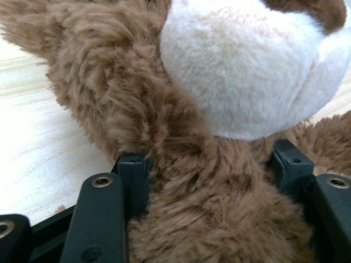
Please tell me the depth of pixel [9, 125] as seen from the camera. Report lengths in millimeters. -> Approximately 150 millimeters.
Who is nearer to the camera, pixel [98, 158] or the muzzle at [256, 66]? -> The nearer one is the muzzle at [256, 66].
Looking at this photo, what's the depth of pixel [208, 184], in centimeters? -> Estimated at 8.1 centimeters.
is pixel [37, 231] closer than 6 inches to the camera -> Yes.
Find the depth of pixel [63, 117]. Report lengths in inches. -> It's about 6.3 inches away.
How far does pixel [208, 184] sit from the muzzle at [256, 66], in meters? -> My estimate is 0.041 meters.
